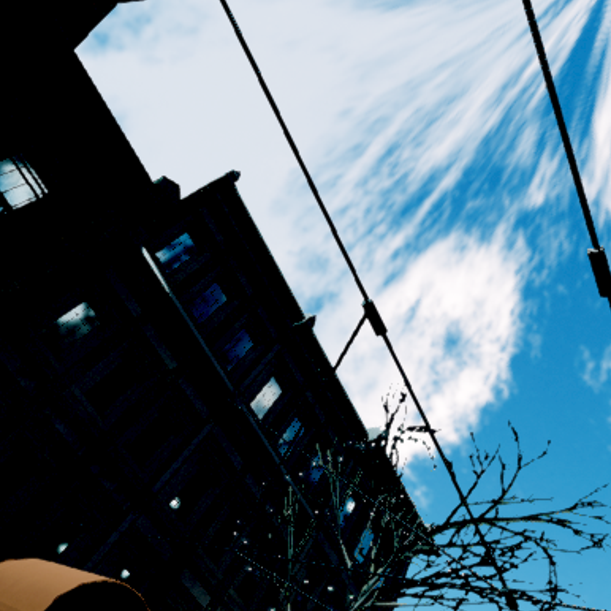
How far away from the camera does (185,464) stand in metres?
12.5

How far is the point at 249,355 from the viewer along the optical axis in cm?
1500

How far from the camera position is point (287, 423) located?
51.5 ft

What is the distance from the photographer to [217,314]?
1434 cm

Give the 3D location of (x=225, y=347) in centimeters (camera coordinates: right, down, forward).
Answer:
(-233, 126, 1437)

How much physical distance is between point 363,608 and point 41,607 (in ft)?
18.4

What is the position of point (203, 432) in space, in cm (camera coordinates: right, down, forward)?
(-270, 336, 1291)

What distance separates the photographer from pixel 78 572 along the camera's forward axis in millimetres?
6770

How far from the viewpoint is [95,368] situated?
1118 cm

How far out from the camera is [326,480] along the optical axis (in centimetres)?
1670

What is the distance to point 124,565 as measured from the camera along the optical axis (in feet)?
35.0

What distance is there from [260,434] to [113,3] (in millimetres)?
12071

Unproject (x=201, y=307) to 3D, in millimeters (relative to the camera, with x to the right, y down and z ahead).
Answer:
(-2919, 124, 13974)

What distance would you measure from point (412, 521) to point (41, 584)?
15.3 metres

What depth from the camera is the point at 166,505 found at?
38.6ft
